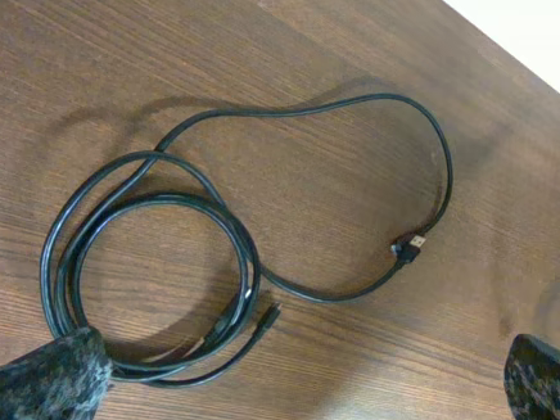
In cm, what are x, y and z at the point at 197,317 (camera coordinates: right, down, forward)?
(-6.3, 8.2, 32.6)

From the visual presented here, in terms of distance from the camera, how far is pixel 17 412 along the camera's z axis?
0.228 ft

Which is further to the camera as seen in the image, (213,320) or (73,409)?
(213,320)

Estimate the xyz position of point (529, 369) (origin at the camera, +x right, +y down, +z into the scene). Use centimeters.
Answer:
(5.2, 3.3, 8.3)

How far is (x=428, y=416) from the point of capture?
0.410 meters

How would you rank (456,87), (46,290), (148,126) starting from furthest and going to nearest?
(456,87) > (148,126) > (46,290)

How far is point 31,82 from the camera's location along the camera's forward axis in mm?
297

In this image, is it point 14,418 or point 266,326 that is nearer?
point 14,418

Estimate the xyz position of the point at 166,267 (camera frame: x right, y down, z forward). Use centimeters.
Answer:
(-8.4, 4.3, 32.0)

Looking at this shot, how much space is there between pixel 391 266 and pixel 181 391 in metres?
0.220

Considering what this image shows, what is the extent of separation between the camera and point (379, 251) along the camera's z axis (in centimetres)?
40.6

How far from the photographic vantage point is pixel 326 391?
0.365 metres

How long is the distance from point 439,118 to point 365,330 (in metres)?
0.251

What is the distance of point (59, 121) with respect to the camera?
301mm

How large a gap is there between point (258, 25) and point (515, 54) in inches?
14.69

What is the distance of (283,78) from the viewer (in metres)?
0.380

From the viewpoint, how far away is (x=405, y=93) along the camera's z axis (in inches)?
17.44

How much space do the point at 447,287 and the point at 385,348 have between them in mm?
104

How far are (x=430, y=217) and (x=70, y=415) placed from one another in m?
0.411

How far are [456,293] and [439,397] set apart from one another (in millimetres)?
110

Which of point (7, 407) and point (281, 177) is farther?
point (281, 177)

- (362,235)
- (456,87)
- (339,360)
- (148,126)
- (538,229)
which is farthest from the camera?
(538,229)

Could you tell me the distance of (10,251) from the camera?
0.924 ft
